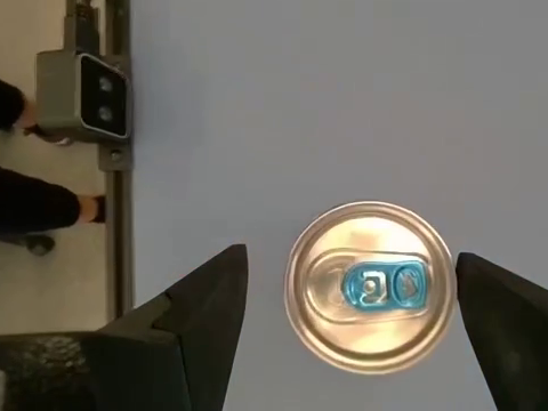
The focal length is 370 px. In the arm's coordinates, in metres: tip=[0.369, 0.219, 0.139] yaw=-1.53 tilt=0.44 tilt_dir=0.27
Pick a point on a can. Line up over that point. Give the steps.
Can: at (370, 279)
Spot straight below the gripper: (357, 266)
Error right in the image ≈ 0.005 m
Error up in the image ≈ -0.003 m
Image right, in the arm's axes = (cos(yaw), sin(yaw)) = (cos(-1.53), sin(-1.53)) = (0.041, -0.999)
Image up, in the arm's axes = (-sin(yaw), cos(yaw)) = (0.999, 0.041)
Move = error right × image right + error up × image up = 0.005 × (0.041, -0.999) + (-0.003) × (0.999, 0.041) = (-0.003, -0.005) m
Goal = tip + move = (0.369, 0.219) + (-0.003, -0.005) = (0.366, 0.214) m
Length of the move = √((-0.003)² + (-0.005)²) = 0.006 m
Lined up before moving (within 0.02 m)? 0.006 < 0.02, so yes
